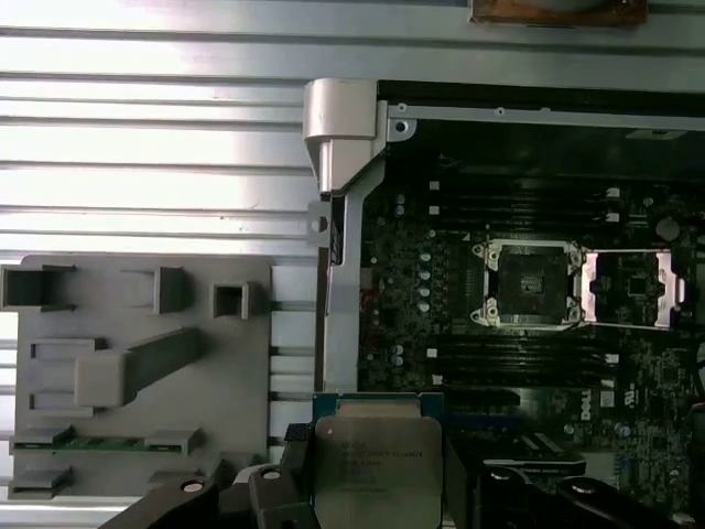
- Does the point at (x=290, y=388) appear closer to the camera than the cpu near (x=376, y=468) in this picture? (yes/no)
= no
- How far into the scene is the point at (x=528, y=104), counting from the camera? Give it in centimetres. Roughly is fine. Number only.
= 22
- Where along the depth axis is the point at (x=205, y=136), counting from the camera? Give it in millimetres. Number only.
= 387
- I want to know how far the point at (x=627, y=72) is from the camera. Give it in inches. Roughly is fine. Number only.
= 15
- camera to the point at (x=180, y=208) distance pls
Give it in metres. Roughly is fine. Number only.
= 0.38
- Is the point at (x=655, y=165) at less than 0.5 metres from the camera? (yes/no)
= yes
